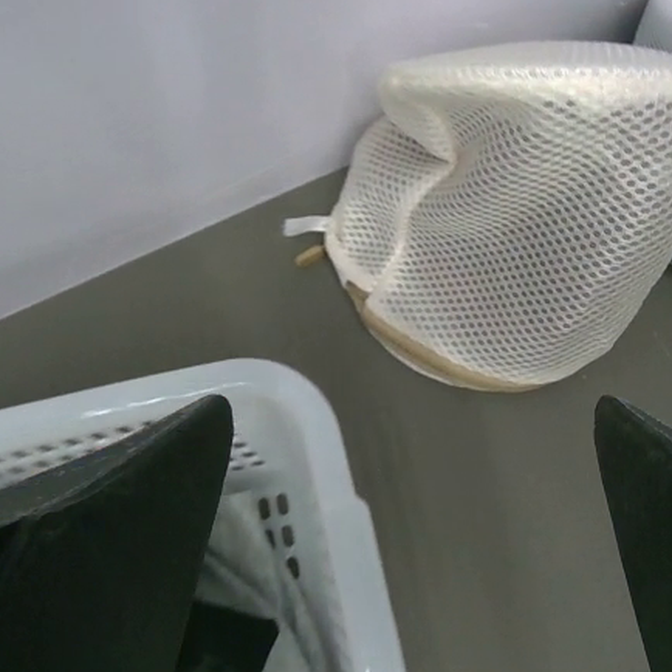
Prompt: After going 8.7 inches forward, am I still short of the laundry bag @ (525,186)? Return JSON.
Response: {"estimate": false}

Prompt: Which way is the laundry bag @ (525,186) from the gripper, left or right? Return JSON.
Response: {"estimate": "right"}

